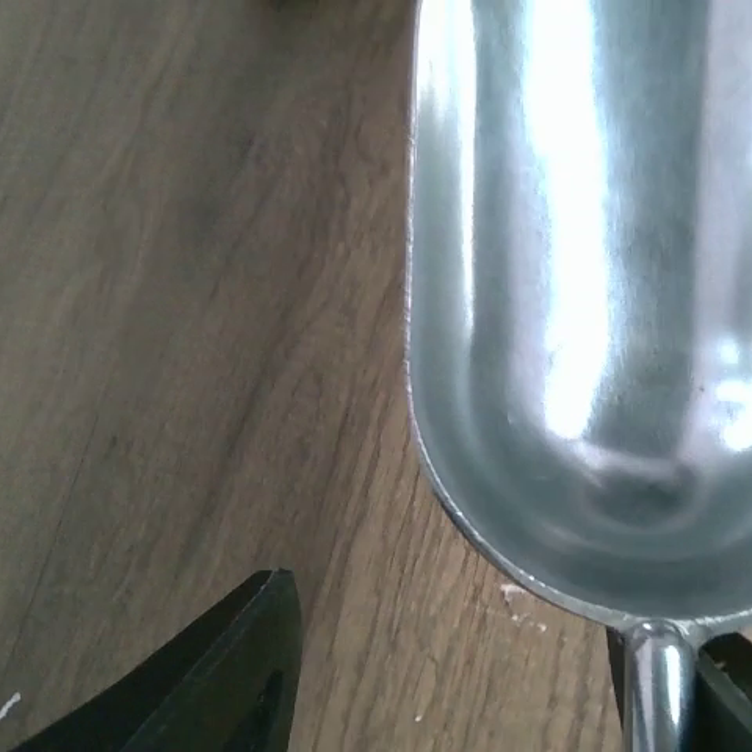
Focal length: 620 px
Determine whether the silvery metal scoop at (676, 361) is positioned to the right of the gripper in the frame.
yes

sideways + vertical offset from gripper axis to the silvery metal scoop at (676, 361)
You'd move 36 mm to the right and 32 mm up.

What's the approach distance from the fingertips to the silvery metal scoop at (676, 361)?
21 mm in the pointing direction.

